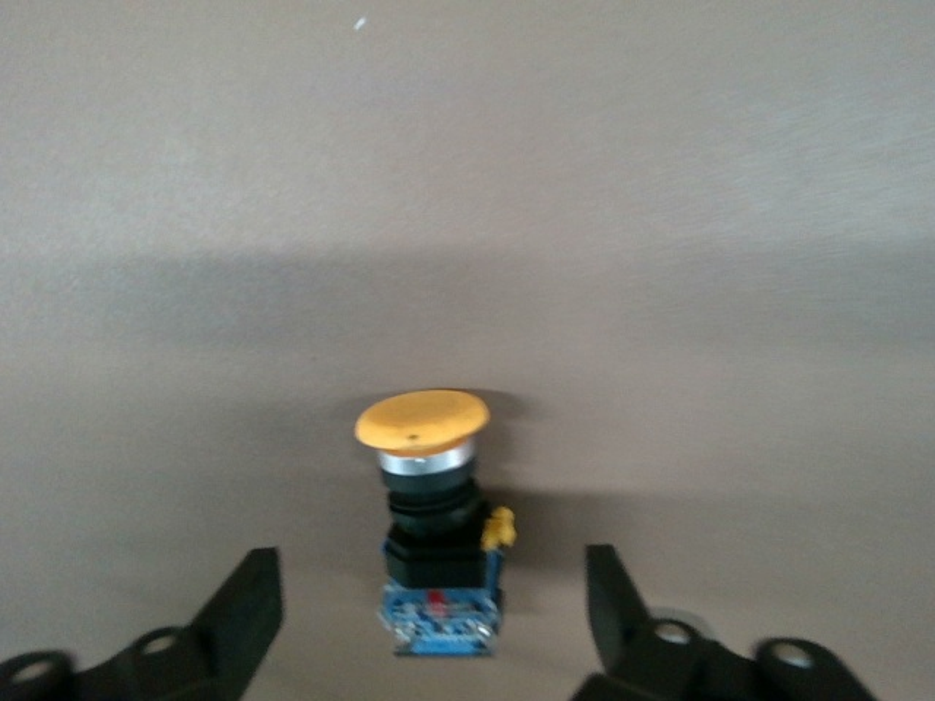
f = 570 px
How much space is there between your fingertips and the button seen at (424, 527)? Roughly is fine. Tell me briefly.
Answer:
The gap between the jaw tips and the button seen at (424, 527) is about 1 centimeter.
